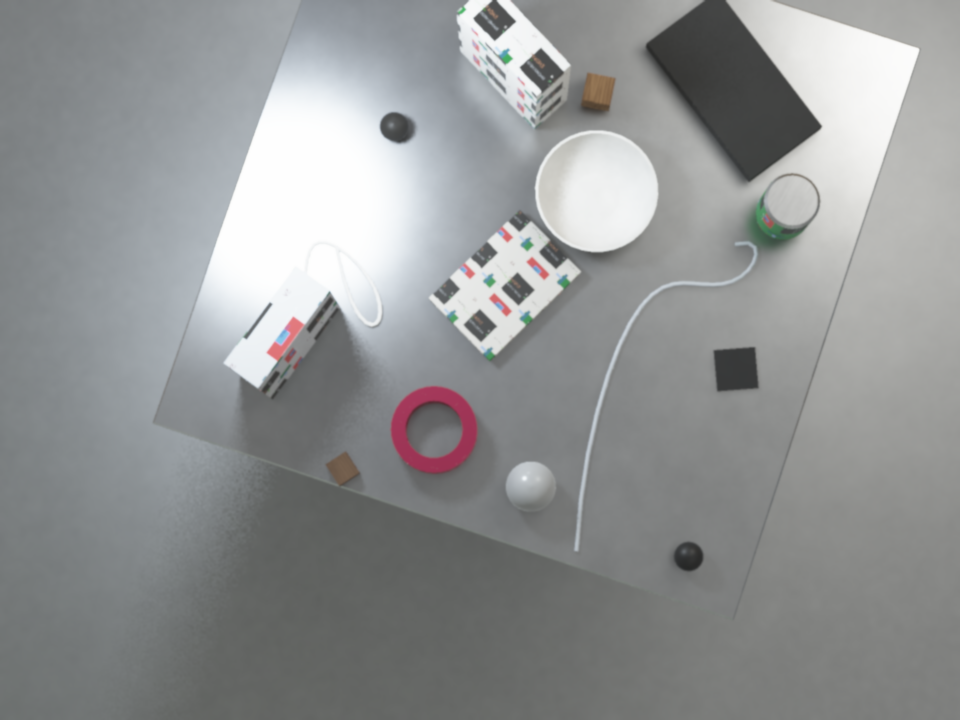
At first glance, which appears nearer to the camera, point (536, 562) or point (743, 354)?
point (743, 354)

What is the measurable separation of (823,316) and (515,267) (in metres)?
0.42

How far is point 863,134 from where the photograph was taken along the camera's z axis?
3.19 m

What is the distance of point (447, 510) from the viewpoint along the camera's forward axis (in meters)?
3.15

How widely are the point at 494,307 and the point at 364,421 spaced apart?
23.4 cm

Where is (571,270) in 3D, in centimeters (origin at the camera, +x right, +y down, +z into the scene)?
(12.4, -12.1, 315.4)

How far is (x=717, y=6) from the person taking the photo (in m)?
3.18

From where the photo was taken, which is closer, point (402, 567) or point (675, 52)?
point (675, 52)

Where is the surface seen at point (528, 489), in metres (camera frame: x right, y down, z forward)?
(0.064, 0.171, 3.083)

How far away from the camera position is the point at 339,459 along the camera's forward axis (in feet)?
10.27

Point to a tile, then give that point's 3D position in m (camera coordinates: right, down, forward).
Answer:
[736,369], at (0.347, 0.013, 3.157)

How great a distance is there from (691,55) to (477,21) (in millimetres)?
349

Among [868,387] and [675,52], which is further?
[868,387]

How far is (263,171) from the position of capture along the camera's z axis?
319.4 cm

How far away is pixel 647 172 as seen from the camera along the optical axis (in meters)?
3.15

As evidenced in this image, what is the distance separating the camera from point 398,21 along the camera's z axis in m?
3.21

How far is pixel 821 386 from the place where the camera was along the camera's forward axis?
4.00m

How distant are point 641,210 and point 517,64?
304 mm

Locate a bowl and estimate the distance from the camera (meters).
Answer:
(596, 191), 3.182 meters
